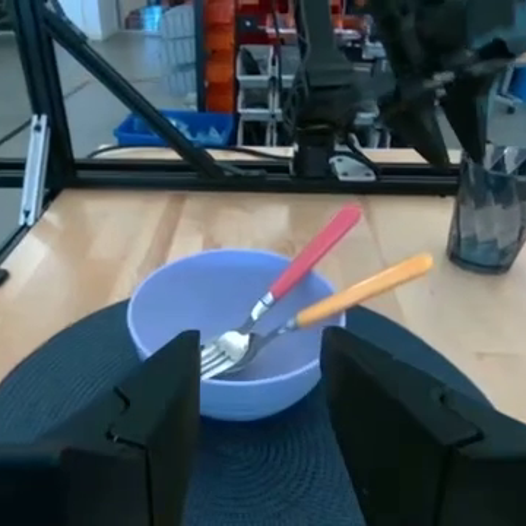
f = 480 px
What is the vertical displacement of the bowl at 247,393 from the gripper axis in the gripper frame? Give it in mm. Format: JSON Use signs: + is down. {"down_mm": 110}
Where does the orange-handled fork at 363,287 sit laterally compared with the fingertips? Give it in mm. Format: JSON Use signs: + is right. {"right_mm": 88}
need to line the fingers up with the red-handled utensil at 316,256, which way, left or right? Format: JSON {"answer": "right"}
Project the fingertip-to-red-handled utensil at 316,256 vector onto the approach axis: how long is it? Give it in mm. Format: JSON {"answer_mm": 241}
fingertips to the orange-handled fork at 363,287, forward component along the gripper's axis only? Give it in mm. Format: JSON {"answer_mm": 194}
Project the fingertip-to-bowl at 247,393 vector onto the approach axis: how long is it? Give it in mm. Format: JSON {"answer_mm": 136}
